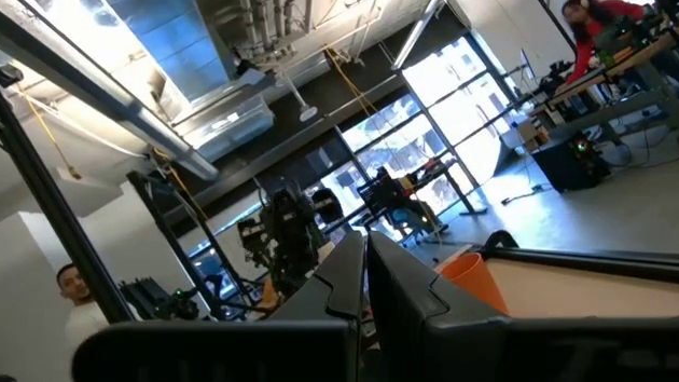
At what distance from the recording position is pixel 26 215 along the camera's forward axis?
10.179ft

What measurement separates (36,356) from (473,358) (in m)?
4.135

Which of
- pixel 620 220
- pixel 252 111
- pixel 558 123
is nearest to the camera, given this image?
pixel 620 220

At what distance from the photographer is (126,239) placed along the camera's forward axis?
384.2cm

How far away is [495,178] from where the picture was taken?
4.855 metres

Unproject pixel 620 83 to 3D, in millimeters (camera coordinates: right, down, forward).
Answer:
(2510, -959, 3130)

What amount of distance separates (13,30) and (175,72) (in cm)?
134.2

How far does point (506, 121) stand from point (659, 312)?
502.4cm

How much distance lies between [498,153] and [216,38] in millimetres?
3856

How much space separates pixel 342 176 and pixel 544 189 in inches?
95.96

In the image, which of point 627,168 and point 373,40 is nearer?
point 627,168

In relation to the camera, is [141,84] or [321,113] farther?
[321,113]

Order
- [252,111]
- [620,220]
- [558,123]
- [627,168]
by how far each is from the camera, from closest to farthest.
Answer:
1. [620,220]
2. [627,168]
3. [558,123]
4. [252,111]

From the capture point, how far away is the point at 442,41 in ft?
16.331

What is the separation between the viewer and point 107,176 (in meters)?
3.848

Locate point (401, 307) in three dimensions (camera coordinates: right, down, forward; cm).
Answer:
(1.3, 2.4, 7.3)

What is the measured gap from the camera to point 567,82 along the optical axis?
3.566 m

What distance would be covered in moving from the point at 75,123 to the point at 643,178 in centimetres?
467.0

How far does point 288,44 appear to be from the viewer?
3675 millimetres

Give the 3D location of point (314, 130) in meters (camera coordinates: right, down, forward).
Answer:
(-0.352, -0.837, 4.854)

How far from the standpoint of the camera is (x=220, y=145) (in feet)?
14.909

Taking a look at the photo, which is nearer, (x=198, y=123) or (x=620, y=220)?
(x=620, y=220)

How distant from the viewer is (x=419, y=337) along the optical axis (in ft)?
0.209
